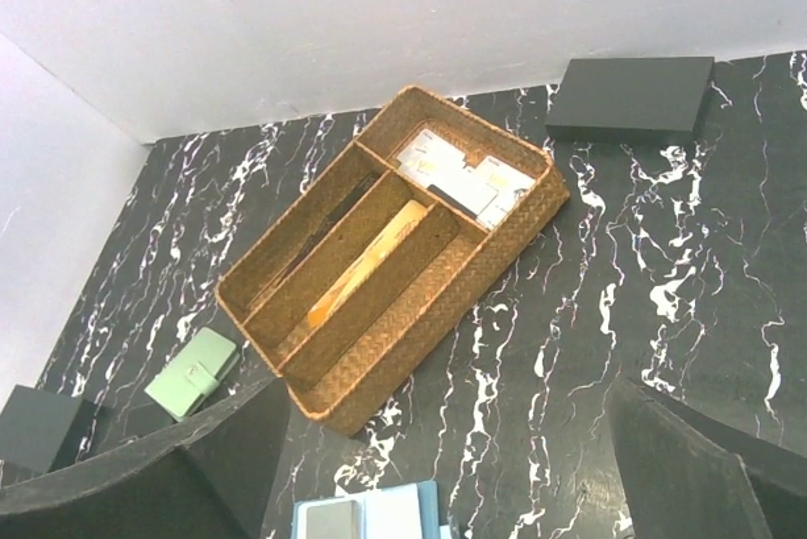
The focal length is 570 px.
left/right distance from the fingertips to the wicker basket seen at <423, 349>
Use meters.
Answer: left: 0.021
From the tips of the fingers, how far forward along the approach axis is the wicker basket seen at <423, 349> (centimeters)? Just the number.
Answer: 26.5
